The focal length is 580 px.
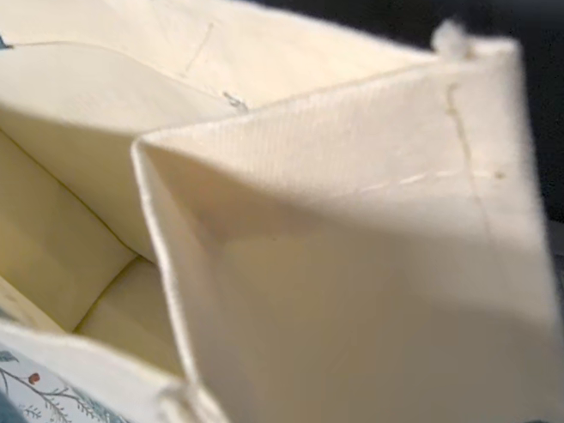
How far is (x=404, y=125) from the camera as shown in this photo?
0.100m

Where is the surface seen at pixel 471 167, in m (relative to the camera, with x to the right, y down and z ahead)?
(0.034, -0.007, 0.105)

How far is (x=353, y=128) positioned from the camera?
10.1cm

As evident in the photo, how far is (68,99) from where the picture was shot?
0.258 metres

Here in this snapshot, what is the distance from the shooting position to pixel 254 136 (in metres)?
0.103

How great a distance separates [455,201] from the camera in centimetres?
10.9

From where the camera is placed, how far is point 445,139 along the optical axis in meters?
0.102

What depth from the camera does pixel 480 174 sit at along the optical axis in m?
0.105

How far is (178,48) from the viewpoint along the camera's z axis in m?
0.180

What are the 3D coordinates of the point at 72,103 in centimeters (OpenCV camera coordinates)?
(-9.2, -4.4, 25.9)

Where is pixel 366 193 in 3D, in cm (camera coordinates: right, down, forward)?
(1.6, -0.3, 10.9)

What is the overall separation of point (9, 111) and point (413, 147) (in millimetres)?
251

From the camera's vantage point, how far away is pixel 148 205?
3.86 inches
